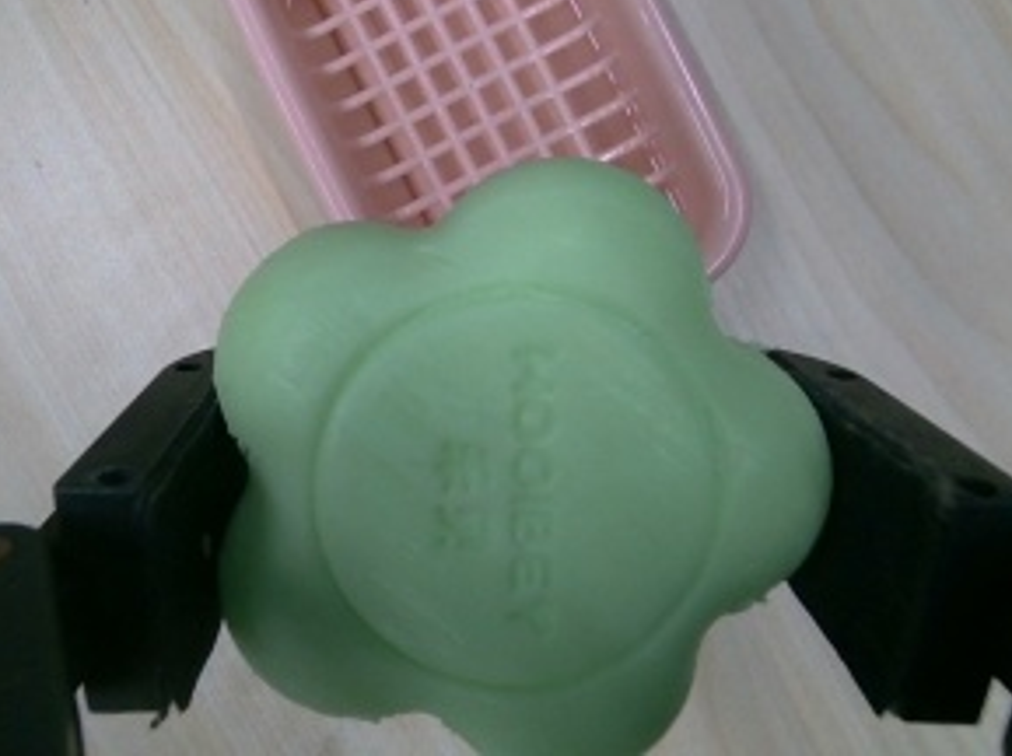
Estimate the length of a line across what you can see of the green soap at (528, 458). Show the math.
True size ~ 5.7 cm
Edges: (251, 463), (825, 454)
Size in the image = sqrt((825 - 251)**2 + (463 - 454)**2) = 574 px
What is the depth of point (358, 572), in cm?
7.1
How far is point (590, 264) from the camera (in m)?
0.069
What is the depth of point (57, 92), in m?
0.205
